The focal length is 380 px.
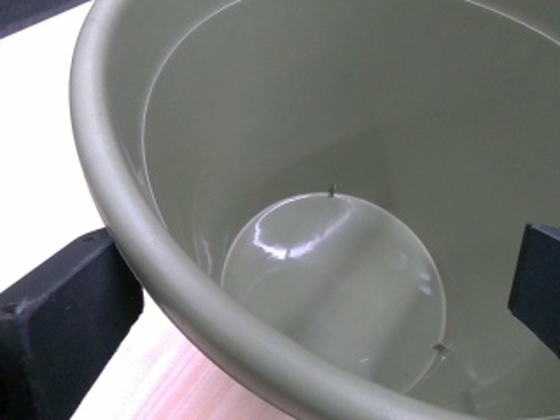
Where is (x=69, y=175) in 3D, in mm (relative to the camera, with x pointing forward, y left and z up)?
(317, 173, 28)

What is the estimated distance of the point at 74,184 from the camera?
0.313 metres

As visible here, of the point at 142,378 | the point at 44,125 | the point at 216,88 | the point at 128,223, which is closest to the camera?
the point at 128,223

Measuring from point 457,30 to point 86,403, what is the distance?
29.1 centimetres

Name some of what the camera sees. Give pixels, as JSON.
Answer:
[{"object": "bucket", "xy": [342, 175]}]

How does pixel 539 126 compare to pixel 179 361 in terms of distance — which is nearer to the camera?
pixel 539 126

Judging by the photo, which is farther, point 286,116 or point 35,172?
point 35,172

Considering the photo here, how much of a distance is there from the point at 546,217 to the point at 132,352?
9.79 inches

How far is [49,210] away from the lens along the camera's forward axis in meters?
0.299

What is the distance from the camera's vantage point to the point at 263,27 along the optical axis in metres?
0.172

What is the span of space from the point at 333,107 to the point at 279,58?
3.9cm

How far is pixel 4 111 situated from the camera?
353 mm

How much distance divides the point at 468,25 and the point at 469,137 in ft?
0.177

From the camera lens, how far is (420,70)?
0.190m

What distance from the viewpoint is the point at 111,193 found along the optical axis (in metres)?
0.076

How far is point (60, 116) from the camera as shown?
35.3 cm

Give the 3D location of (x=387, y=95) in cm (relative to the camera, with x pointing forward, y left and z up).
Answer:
(19.8, -5.7, 6.0)

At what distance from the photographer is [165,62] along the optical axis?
0.136 meters
